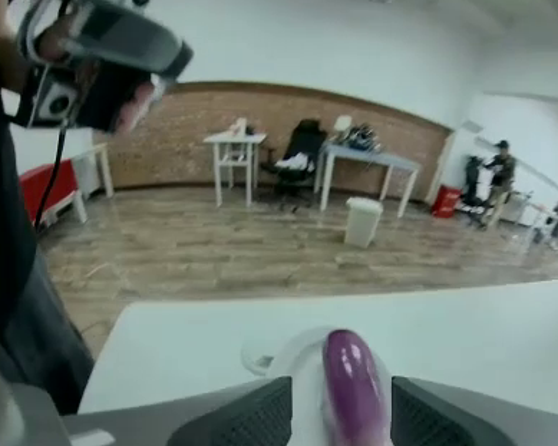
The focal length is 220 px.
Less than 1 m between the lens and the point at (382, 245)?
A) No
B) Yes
A) No

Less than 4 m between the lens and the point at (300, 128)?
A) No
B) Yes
B) Yes

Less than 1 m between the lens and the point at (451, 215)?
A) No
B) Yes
A) No

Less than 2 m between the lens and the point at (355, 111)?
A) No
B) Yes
A) No

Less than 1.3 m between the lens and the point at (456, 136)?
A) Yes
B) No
B) No

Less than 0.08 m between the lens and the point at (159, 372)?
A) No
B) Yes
A) No

